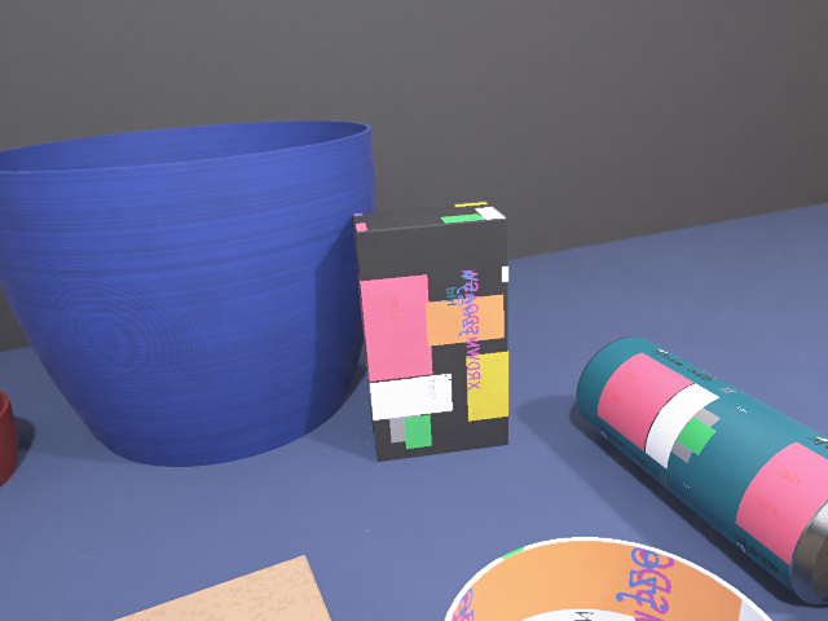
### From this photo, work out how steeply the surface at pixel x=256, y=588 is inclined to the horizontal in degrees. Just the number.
0

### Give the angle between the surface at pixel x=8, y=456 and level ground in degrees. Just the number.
80

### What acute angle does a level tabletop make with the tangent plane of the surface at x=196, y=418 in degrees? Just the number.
74

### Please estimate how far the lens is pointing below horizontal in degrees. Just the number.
21

